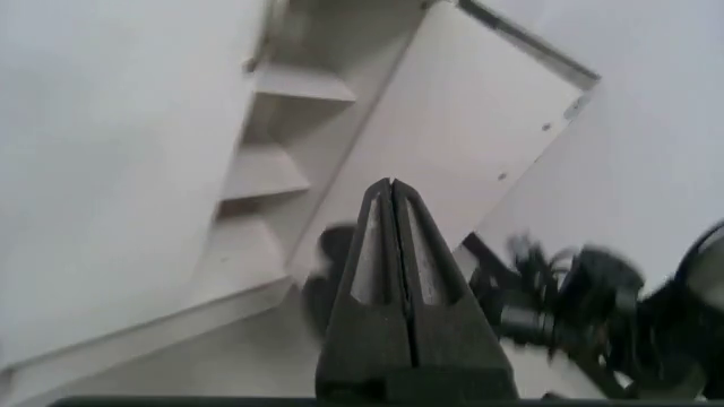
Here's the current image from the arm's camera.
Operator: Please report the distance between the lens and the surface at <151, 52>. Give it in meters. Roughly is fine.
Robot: 0.28 m.
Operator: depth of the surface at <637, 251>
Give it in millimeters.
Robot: 1201 mm.
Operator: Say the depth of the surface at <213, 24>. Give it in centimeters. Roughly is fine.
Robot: 30 cm.
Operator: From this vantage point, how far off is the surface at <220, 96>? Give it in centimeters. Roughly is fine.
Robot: 34 cm.
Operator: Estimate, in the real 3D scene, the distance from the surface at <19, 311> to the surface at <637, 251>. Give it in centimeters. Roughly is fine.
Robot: 150 cm.
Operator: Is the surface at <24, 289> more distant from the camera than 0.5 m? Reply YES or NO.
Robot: NO.
